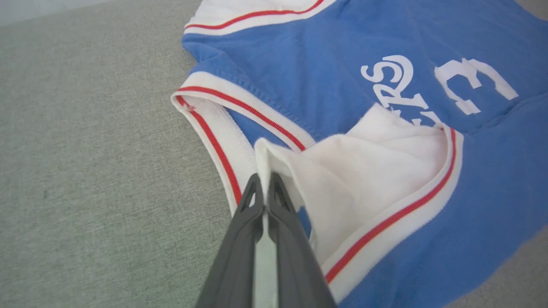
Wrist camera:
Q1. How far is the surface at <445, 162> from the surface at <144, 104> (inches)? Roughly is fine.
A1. approximately 8 in

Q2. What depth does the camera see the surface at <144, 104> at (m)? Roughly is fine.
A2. approximately 0.16 m

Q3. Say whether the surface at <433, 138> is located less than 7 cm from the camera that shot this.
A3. no

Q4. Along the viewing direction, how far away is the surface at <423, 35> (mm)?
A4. approximately 199 mm

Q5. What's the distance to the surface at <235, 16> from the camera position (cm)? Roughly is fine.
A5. approximately 19 cm

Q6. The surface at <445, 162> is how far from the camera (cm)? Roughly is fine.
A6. approximately 12 cm

